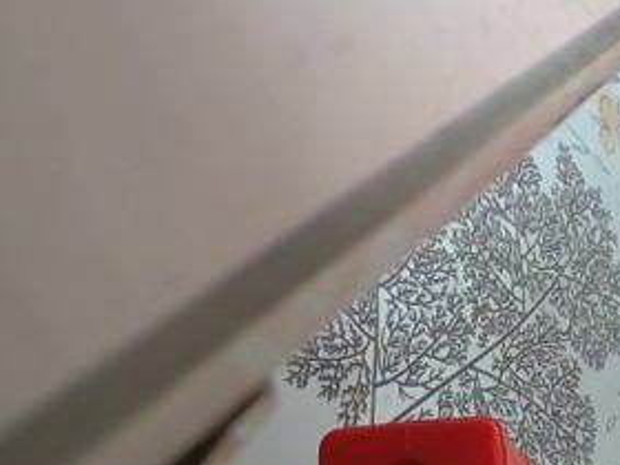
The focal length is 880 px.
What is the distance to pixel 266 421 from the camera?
0.442 feet

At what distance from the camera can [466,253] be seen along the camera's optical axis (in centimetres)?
18.6

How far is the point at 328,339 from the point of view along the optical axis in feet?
0.489

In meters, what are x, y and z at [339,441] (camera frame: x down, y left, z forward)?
(0.022, -0.003, 0.090)

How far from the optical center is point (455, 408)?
16.9cm

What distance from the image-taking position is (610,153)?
254 mm

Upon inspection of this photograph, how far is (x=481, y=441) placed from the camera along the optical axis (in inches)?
3.43

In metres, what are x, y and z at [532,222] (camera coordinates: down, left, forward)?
(-0.002, -0.055, 0.210)

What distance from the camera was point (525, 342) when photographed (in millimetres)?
193

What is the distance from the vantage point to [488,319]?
0.185 m

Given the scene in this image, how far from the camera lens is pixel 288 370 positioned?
0.462 feet
